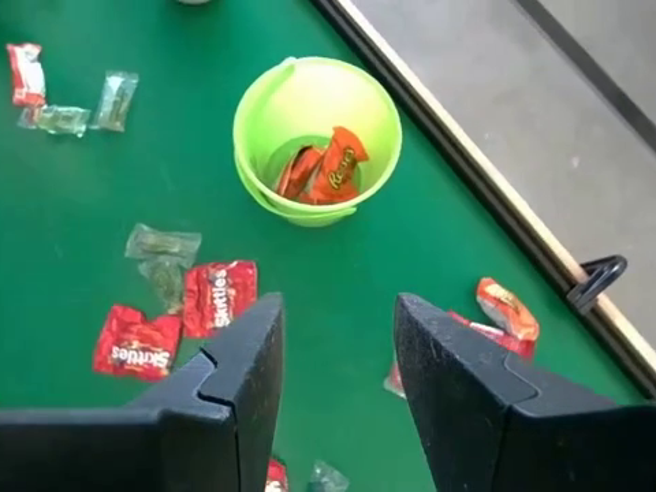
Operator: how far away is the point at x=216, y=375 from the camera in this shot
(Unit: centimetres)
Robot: About 6.7 cm
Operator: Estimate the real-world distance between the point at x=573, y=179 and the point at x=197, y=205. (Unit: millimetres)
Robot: About 1372 mm
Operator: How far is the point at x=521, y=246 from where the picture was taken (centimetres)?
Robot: About 49.6 cm
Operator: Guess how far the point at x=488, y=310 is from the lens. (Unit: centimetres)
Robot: About 46.9 cm
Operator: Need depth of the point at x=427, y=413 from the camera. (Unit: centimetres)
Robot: About 8.8 cm
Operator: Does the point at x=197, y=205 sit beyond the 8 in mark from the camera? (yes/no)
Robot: Yes
